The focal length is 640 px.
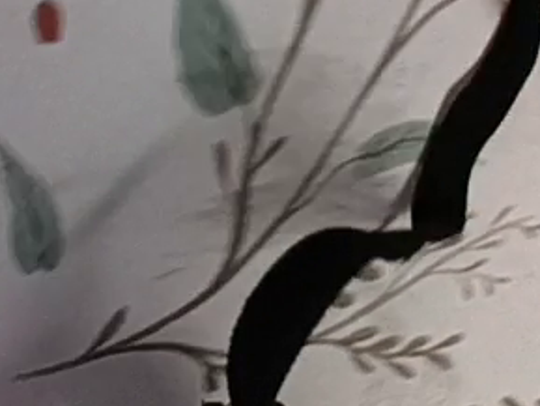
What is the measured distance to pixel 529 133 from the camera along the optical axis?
0.411 feet

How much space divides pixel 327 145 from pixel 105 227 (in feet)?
0.142

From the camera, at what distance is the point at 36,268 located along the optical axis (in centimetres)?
11.0

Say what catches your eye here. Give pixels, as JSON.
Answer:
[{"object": "slack lace", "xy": [471, 135]}]

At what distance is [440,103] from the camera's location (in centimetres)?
12.1

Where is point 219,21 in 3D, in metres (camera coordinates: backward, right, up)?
(-0.112, -0.009, 0.033)

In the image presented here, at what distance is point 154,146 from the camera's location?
11.2cm

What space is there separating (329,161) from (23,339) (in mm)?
66

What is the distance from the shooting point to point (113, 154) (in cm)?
11.1

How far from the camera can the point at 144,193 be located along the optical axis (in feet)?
0.368

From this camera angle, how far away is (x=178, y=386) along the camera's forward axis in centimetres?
11.6

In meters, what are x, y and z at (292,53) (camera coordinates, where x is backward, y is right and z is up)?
(-0.115, 0.004, 0.027)

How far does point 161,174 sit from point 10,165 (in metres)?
0.028

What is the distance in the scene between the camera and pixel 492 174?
0.408 ft

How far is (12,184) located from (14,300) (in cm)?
2.1
